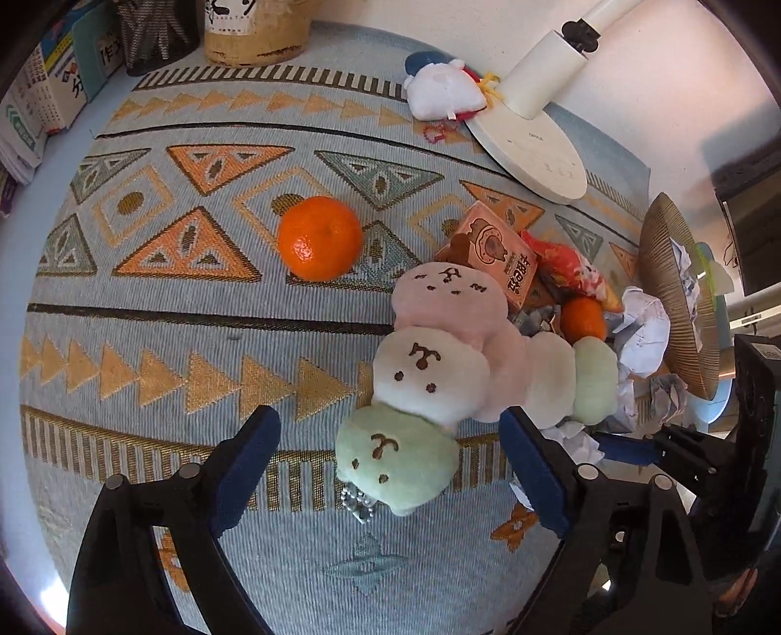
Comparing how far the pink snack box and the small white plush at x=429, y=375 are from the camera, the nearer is the small white plush.
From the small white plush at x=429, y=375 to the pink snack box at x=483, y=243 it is 88 mm.
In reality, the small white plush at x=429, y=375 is 47 mm wide.
